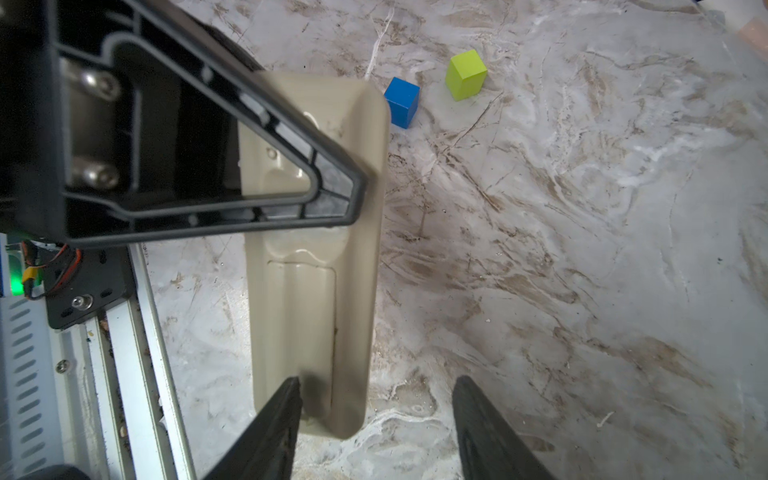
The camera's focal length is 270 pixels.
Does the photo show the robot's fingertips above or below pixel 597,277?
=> below
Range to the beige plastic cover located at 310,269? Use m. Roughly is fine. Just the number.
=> 0.09
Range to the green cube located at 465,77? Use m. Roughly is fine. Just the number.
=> 0.28
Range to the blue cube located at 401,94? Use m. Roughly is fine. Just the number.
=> 0.28
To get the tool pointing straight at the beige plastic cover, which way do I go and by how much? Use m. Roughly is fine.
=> 0.02 to the left, 0.04 up
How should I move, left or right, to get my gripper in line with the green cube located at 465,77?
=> right
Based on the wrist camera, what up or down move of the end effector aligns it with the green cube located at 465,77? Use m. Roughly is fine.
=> 0.10 up
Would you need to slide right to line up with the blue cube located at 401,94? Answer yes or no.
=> yes
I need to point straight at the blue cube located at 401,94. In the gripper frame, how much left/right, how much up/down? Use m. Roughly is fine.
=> 0.03 to the right, 0.09 up
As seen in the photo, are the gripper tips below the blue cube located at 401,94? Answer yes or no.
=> yes
